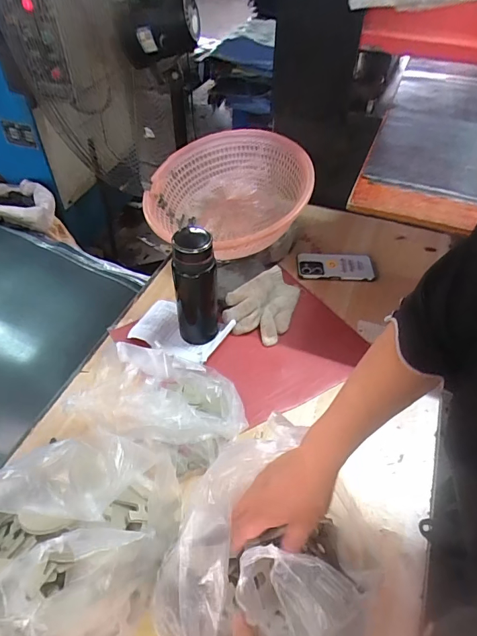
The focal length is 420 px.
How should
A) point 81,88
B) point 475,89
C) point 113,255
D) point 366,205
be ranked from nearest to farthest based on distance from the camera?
point 366,205 < point 475,89 < point 81,88 < point 113,255

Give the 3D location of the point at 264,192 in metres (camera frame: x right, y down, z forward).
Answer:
(0.060, -0.293, 0.988)

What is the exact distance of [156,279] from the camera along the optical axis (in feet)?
3.041

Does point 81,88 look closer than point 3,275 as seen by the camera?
No

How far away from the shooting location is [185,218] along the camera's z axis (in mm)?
942

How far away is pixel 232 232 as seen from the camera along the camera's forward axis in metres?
0.918

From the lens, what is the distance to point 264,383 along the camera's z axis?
0.748 metres

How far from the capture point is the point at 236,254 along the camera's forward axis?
78.1 centimetres

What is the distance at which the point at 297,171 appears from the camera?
0.867 meters

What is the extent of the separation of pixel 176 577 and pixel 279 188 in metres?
0.771

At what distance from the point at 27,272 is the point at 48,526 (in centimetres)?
95.3

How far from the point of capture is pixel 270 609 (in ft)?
1.390

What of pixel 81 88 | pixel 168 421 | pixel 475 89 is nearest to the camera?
pixel 168 421

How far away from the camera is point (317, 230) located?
110.7 cm

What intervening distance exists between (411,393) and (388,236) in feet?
2.388

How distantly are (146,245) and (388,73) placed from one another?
1.590 m

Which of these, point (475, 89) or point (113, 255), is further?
point (113, 255)

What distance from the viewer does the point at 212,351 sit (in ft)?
2.533

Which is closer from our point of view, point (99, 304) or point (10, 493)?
point (10, 493)

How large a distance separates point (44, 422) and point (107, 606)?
0.318m

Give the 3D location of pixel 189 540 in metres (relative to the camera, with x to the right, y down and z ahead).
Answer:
(-0.051, 0.229, 0.437)

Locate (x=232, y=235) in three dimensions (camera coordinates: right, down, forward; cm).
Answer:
(-1.4, -17.9, 92.0)

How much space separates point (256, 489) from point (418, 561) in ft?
0.992
